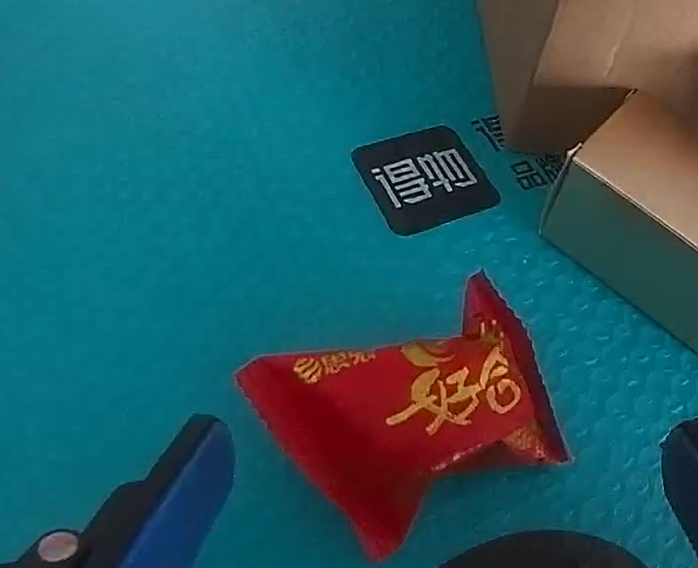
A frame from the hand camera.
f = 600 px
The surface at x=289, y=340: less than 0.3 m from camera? yes
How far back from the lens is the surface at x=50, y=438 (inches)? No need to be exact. 6 in
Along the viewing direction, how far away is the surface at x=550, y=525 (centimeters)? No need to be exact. 14 cm
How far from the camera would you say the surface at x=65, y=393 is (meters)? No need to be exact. 0.15 m
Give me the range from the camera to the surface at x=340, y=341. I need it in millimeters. 161 mm
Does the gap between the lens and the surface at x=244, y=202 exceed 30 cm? no
